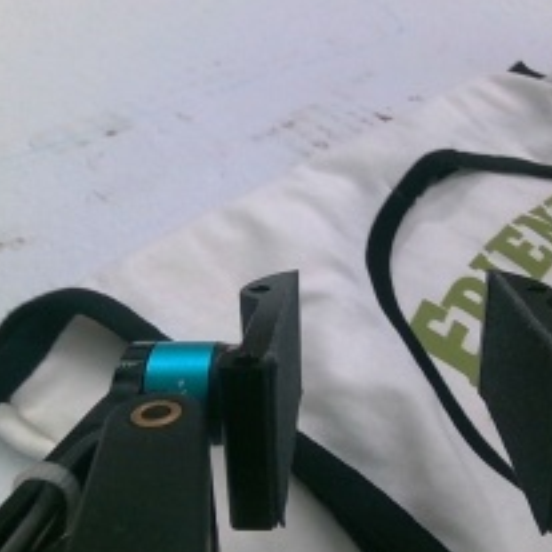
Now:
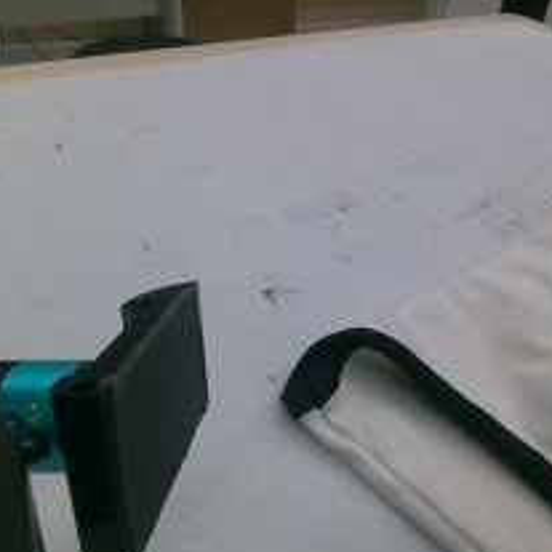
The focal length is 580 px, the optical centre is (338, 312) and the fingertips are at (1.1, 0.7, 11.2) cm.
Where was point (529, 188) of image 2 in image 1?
[345, 102]
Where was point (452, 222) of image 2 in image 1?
[246, 146]
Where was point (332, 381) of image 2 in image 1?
[30, 362]
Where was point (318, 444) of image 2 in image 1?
[7, 447]
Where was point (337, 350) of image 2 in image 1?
[39, 320]
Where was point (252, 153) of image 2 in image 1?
[0, 66]
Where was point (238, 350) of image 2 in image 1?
out of view
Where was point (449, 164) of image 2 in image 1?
[255, 76]
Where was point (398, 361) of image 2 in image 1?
[113, 327]
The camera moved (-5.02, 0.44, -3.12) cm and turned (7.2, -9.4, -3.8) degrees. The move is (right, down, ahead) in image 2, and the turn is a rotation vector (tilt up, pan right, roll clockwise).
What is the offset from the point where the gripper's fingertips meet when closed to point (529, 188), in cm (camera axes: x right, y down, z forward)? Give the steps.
Match in image 1: (345, 102)
Lens distortion: small
Corrected for the turn = (345, 102) rotated by (-7.2, 9.4, 3.8) degrees = (451, 183)
Parallax in x = 451 - 529 = -78 px
Pixels from centre = 451 - 338 = 113 px
Depth = (focal length * move right - pixels from centre * move ahead) / parallax = (580 * (-5.02) - 113 * (-3.12)) / (-78) = (-2911.6 - (-352.56)) / (-78) = -2559.04 / (-78) = 32.8 cm
Right of the camera = (x - centre x) * depth / focal length = (529 - 338) * 32.8 / 580 = 10.8 cm
Down from the camera = (y - centre y) * depth / focal length = (188 - 312) * 32.8 / 580 = -7.0 cm
From the fingertips = (right, down, depth) - fingertips = (10.8, -7.0, 32.8) - (1.1, 0.7, 11.2) = (9.7, -7.7, 21.6) cm
Would closing now pinch that exact spot? no
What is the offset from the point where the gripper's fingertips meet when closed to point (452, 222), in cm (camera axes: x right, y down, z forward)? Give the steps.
Match in image 1: (246, 146)
Lens distortion: small
Corrected for the turn = (246, 146) rotated by (-7.2, 9.4, 3.8) degrees = (352, 222)
Parallax in x = 352 - 452 = -100 px
Pixels from centre = 352 - 338 = 14 px
Depth = (focal length * move right - pixels from centre * move ahead) / parallax = (580 * (-5.02) - 14 * (-3.12)) / (-100) = (-2911.6 - (-43.68)) / (-100) = -2867.92 / (-100) = 28.7 cm
Right of the camera = (x - centre x) * depth / focal length = (452 - 338) * 28.7 / 580 = 5.6 cm
Down from the camera = (y - centre y) * depth / focal length = (222 - 312) * 28.7 / 580 = -4.5 cm
From the fingertips = (right, down, depth) - fingertips = (5.6, -4.5, 28.7) - (1.1, 0.7, 11.2) = (4.5, -5.2, 17.5) cm
Would closing now pinch that exact spot? no
